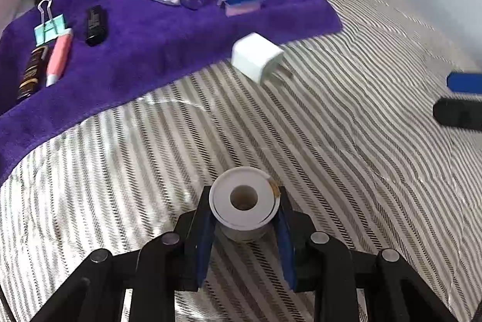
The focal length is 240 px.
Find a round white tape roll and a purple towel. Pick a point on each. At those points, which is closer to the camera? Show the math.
Round white tape roll: at (243, 196), depth ≈ 10.5 cm
Purple towel: at (155, 42), depth ≈ 14.2 cm
Comparison: 10.5 < 14.2
Closer to the camera: round white tape roll
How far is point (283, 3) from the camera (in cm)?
21.3
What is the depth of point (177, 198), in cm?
12.8
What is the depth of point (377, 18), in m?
0.276
